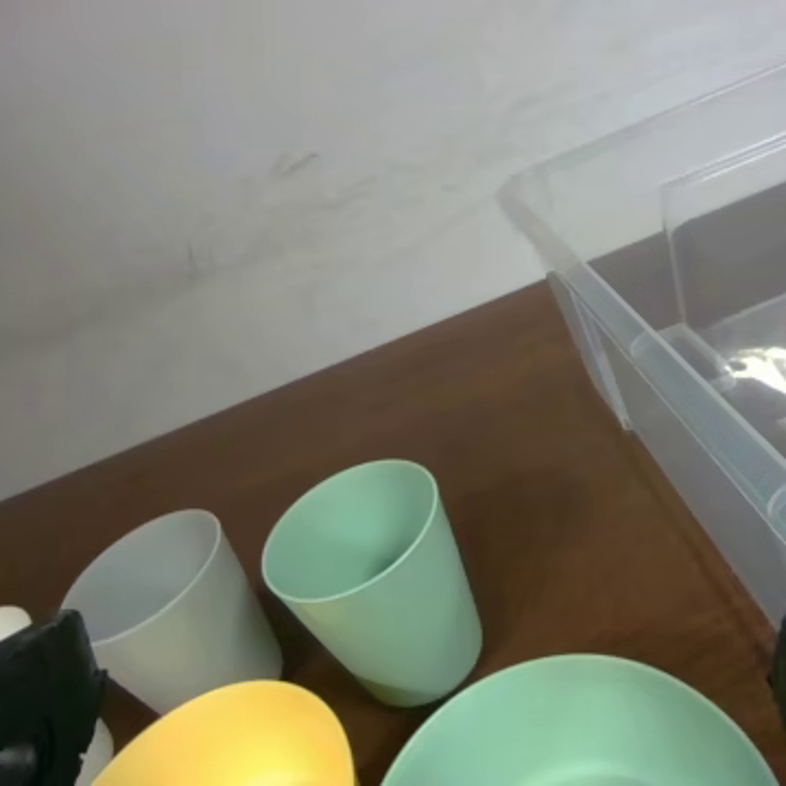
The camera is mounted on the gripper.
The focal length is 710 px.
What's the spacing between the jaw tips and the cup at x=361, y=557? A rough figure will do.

About 24cm.

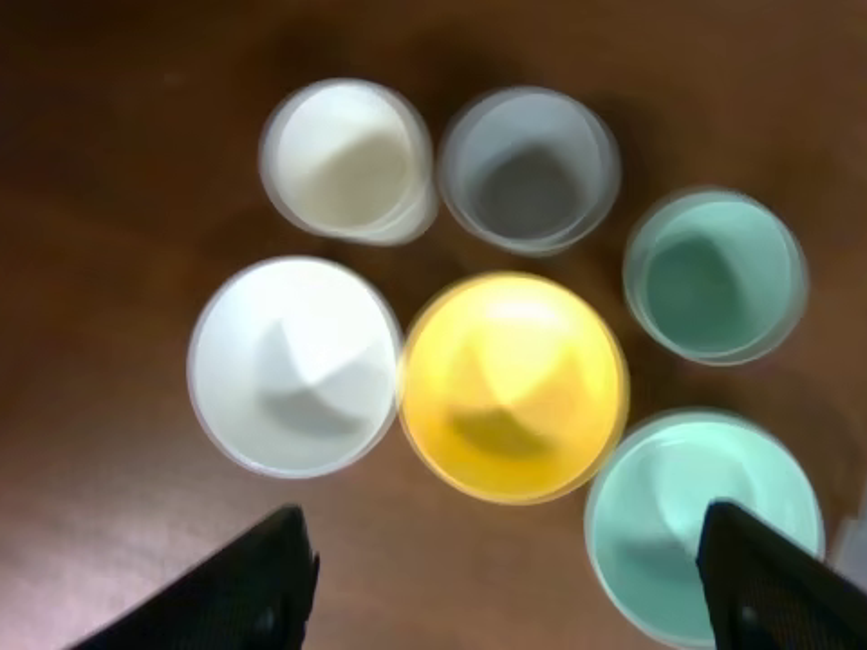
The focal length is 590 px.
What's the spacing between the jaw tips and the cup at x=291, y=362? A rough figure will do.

About 31cm.

